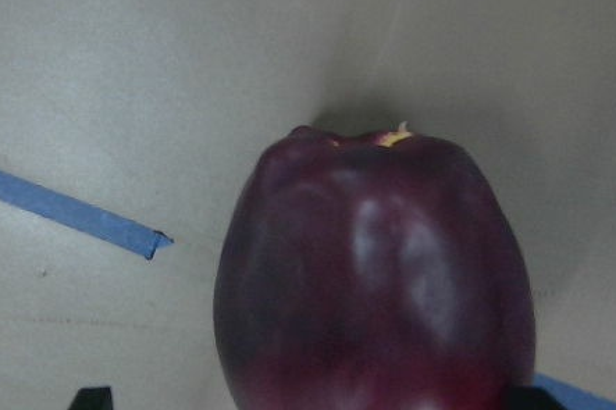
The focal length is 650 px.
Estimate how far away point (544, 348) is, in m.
0.201
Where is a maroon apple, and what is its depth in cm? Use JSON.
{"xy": [373, 306], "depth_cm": 13.5}
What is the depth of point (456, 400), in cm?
13.3
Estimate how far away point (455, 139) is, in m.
0.185
